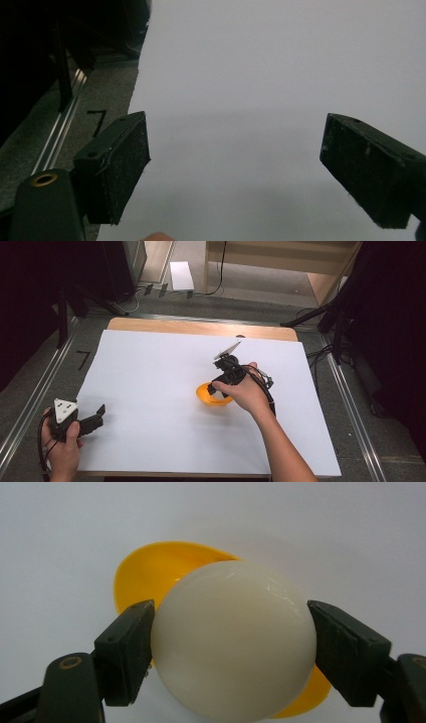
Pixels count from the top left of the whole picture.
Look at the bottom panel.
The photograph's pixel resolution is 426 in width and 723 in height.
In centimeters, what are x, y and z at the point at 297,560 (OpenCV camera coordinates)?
(6.2, -3.0, 15.8)

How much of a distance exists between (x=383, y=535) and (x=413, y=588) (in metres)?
0.040

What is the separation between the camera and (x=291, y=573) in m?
0.159

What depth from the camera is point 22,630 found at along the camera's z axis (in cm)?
21.0

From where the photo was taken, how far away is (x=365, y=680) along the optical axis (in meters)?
0.066

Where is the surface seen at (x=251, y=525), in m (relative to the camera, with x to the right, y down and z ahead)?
(0.029, -0.057, 0.163)

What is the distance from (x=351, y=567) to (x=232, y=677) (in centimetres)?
12.3

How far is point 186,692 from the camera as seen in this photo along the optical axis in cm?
8.8

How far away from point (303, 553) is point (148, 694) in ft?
0.548

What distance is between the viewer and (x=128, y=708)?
0.187m

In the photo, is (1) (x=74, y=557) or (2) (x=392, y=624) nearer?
(2) (x=392, y=624)

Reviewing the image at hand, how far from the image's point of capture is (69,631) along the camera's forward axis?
0.200 m

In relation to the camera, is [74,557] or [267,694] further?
[74,557]

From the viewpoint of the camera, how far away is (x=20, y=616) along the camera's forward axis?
211mm

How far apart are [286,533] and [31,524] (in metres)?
0.231

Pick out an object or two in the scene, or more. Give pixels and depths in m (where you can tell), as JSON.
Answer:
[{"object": "shallow orange bowl", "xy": [145, 576]}, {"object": "smooth white ball", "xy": [233, 640], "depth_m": 0.083}]

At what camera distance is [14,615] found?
0.696 feet

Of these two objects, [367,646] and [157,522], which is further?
[157,522]
